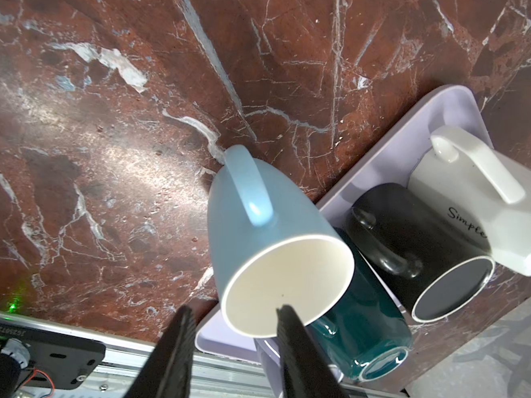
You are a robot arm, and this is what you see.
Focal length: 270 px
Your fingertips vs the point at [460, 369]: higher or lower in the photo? In the photo, the fingertips appear higher than the point at [460, 369].
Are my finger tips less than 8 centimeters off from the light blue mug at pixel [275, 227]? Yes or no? Yes.
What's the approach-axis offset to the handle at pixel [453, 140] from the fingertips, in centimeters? Looks like 15.4 centimeters.
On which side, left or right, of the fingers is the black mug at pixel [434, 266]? The black mug at pixel [434, 266]? right.
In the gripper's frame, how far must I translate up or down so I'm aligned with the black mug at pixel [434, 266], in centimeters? Shift 7.5 centimeters down.
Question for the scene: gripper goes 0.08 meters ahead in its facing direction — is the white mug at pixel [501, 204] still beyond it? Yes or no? Yes.
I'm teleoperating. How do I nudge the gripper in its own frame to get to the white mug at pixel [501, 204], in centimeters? It's 21.8 centimeters to the right, 3.6 centimeters down and 12.0 centimeters forward in the gripper's frame.
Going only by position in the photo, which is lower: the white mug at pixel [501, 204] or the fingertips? The fingertips are lower in the photo.
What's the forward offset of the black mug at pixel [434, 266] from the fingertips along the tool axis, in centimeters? Around 9.6 centimeters forward.
